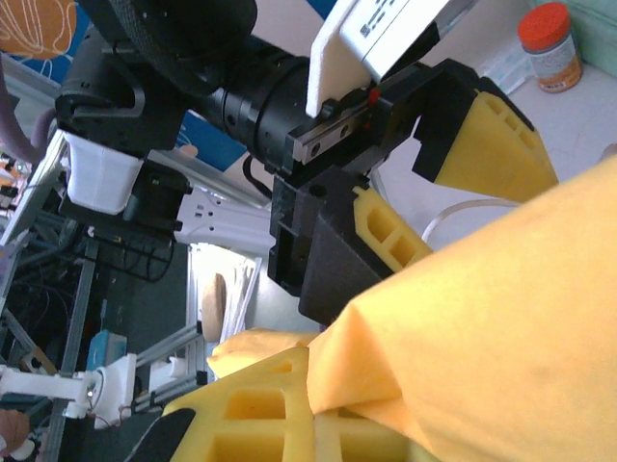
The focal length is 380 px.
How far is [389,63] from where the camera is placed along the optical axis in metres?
0.124

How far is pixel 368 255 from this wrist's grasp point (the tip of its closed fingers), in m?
0.040

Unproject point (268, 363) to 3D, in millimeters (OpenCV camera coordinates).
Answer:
(-8, 29, 81)

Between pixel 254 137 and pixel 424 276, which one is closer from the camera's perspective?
pixel 424 276

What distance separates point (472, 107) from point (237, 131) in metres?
0.122

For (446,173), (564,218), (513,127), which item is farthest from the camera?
(446,173)

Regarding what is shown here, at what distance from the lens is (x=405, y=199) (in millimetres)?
619

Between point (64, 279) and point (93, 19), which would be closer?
point (93, 19)

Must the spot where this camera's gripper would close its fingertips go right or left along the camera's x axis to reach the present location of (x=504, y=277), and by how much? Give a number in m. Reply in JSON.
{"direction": "right", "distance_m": 0.025}

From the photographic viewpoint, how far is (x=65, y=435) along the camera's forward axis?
101.89 inches

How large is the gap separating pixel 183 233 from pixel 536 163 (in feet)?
1.208

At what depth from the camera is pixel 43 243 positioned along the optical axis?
3111mm

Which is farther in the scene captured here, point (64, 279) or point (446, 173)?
point (64, 279)

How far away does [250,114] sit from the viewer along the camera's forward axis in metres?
0.187

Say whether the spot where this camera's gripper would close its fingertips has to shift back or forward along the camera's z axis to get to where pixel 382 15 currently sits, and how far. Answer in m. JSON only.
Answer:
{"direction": "forward", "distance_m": 0.024}

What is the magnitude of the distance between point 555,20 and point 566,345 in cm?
52.7

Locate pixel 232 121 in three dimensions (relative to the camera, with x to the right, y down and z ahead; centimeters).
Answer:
(-3.9, -5.8, 19.9)

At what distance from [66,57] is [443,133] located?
1.941 feet

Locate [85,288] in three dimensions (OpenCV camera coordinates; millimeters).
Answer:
(-1880, 487, 3194)

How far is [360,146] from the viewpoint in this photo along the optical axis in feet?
0.587

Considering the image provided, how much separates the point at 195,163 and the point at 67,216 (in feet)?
1.268

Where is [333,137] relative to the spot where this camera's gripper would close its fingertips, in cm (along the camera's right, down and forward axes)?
(1.0, -7.3, 6.5)

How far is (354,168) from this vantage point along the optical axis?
17.7 cm

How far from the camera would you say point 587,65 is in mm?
495

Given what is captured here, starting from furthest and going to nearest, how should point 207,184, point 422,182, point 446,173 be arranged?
point 207,184, point 422,182, point 446,173

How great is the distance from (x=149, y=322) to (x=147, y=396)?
1936 mm

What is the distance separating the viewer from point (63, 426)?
2570mm
